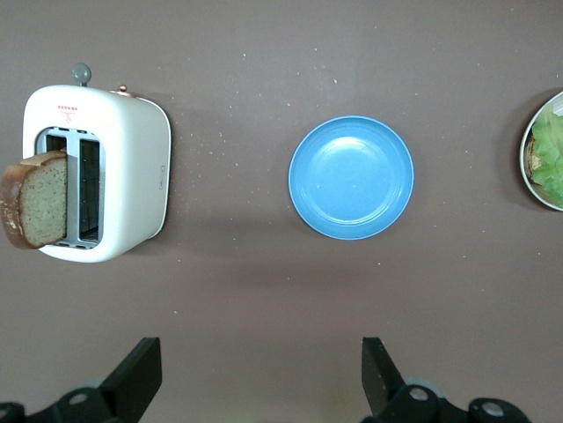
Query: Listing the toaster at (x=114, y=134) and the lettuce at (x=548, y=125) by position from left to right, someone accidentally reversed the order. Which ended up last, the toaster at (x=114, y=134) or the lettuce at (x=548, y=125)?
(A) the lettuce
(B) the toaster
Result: B
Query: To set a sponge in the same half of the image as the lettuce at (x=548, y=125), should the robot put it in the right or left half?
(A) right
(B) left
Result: A
